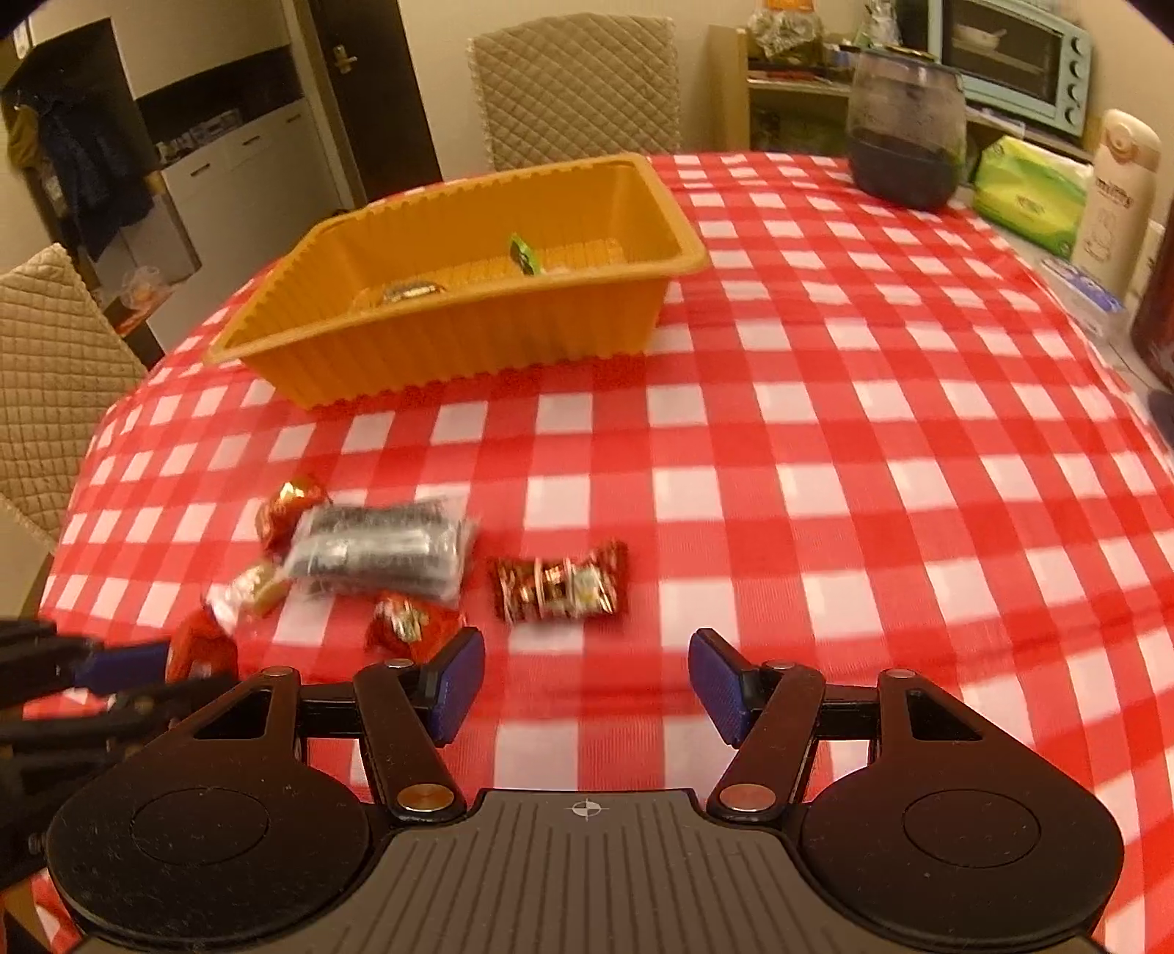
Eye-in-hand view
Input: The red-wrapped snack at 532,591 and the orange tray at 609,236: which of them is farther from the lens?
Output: orange tray
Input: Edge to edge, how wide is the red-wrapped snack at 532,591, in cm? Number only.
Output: 2.1
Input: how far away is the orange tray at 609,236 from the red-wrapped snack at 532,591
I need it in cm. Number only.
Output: 31.3
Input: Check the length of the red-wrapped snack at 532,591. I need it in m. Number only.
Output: 0.050
